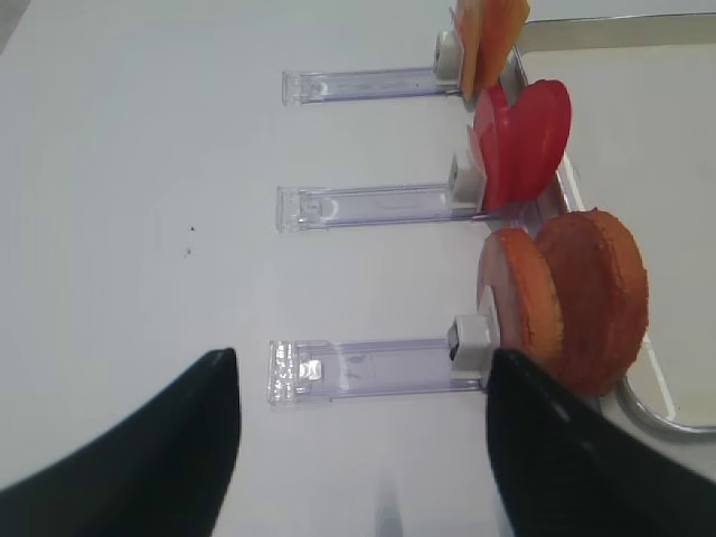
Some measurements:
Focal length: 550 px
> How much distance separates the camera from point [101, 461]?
around 0.074 meters
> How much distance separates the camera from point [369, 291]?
around 0.365 meters
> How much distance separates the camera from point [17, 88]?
around 0.507 meters
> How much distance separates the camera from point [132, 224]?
around 0.409 meters
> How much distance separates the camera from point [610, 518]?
around 0.071 meters
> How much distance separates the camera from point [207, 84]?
around 0.501 meters
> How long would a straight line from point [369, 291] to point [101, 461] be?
around 0.294 meters
